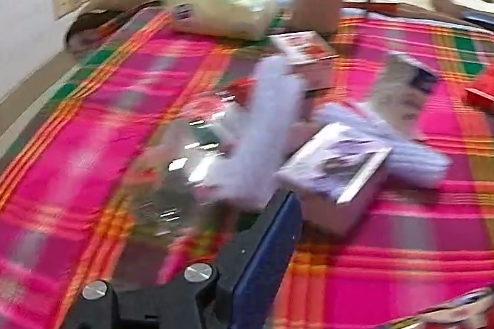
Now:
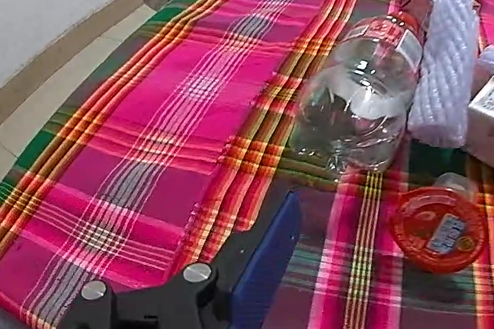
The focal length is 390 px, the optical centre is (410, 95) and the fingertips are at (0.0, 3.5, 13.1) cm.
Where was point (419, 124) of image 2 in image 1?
[227, 195]
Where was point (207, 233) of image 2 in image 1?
[75, 288]
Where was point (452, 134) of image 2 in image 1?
[256, 203]
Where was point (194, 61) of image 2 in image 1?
[80, 138]
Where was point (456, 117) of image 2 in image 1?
[257, 188]
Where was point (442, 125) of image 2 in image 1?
[242, 197]
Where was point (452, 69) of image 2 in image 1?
[258, 141]
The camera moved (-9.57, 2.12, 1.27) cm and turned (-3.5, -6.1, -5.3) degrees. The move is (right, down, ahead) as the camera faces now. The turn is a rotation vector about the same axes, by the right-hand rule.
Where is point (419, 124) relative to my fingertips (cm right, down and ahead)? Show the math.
Same point in image 1: (227, 195)
Lens distortion: too large to triangulate
Depth ~ 20.4 cm
Right of the camera = (x - centre x) * depth / focal length = (419 - 410) * 20.4 / 390 = 0.5 cm
Down from the camera = (y - centre y) * depth / focal length = (124 - 95) * 20.4 / 390 = 1.5 cm
Offset = (right, down, depth) - fingertips = (0.5, 1.5, 20.4) - (0.0, 3.5, 13.1) = (0.5, -2.0, 7.3) cm
Between the fingers? no
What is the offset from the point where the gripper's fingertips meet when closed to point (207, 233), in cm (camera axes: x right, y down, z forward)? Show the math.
Same point in image 1: (75, 288)
Lens distortion: too large to triangulate
Depth ~ 15.7 cm
Right of the camera ~ -9.5 cm
Down from the camera ~ 6.5 cm
Offset = (right, down, depth) - fingertips = (-9.5, 6.5, 15.7) - (0.0, 3.5, 13.1) = (-9.5, 3.0, 2.6) cm
Between the fingers? no
